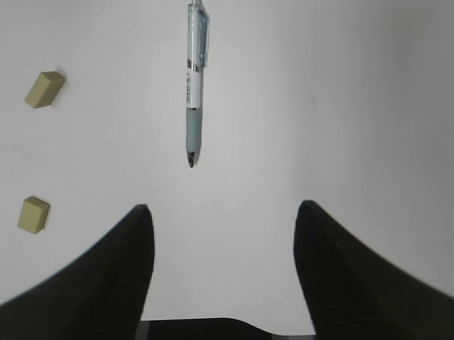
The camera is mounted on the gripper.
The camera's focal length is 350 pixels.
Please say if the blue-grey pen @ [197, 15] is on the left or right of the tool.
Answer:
left
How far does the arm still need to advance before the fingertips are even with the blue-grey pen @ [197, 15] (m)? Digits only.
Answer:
0.195
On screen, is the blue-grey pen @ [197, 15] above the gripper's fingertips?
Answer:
yes
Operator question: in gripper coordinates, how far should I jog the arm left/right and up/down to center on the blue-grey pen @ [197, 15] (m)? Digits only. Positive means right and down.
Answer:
[-0.018, -0.061]
